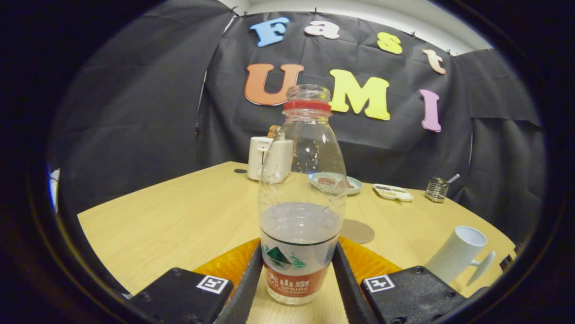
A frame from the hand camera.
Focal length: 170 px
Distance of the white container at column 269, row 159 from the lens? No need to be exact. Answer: 4 inches.
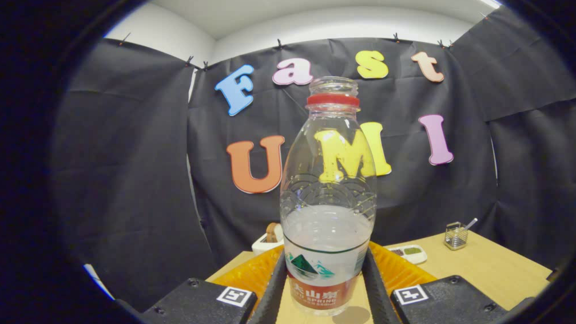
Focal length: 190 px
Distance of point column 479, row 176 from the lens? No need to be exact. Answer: 25 inches.
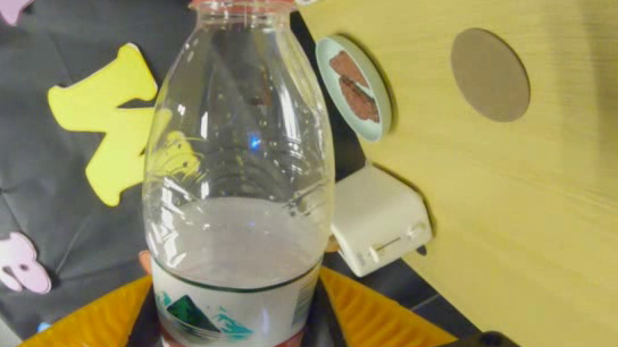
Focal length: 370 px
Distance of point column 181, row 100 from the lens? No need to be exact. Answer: 4 inches.
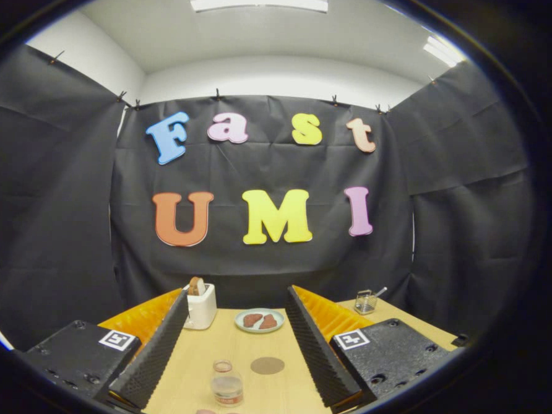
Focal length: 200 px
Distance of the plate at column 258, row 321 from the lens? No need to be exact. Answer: 27 inches.
